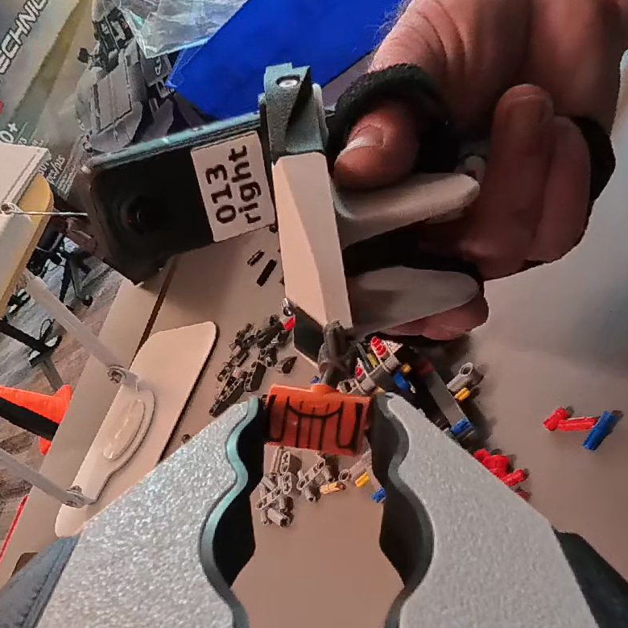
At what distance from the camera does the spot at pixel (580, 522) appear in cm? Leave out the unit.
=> 22.6
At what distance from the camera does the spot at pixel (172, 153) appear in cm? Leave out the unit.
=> 28.5
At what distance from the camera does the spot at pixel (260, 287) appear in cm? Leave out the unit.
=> 55.9
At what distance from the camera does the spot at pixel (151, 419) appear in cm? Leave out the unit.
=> 56.5
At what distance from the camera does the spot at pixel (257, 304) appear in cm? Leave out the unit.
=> 54.5
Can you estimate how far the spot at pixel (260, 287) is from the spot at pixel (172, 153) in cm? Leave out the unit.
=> 27.8
